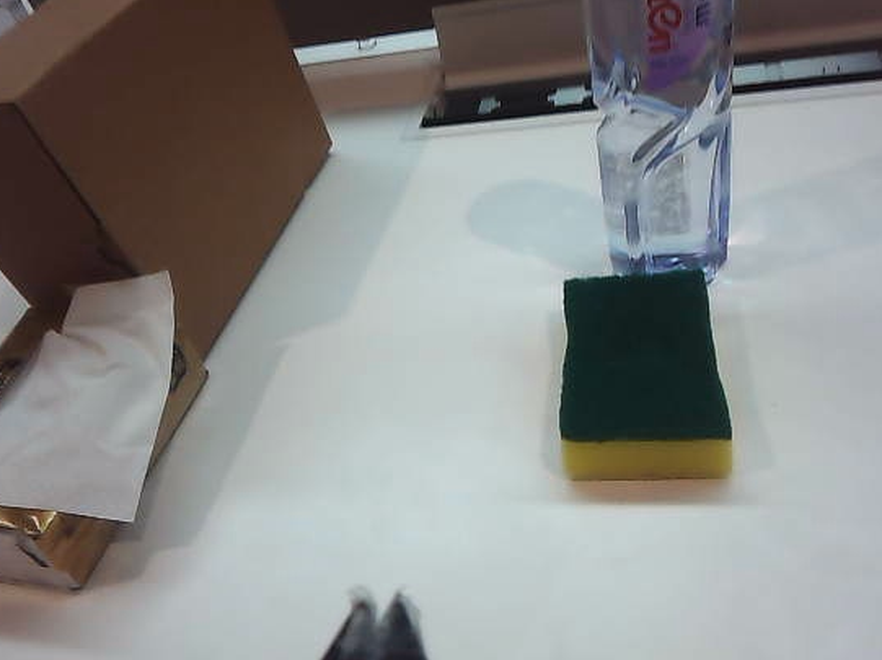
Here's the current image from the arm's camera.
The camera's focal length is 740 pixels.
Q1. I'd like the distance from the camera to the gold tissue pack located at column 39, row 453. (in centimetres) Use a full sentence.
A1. The camera sees the gold tissue pack located at column 39, row 453 at a depth of 33.6 cm.

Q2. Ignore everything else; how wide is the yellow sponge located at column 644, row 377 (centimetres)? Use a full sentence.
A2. The real-world width of the yellow sponge located at column 644, row 377 is close to 6.7 cm.

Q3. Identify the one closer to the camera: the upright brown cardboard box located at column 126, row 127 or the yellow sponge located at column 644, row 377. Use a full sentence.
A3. Between the upright brown cardboard box located at column 126, row 127 and the yellow sponge located at column 644, row 377, the one that comes first in depth is the yellow sponge.

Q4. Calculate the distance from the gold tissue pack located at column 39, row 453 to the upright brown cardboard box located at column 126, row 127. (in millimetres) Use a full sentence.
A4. The actual distance between the gold tissue pack located at column 39, row 453 and the upright brown cardboard box located at column 126, row 127 is close to 169 mm.

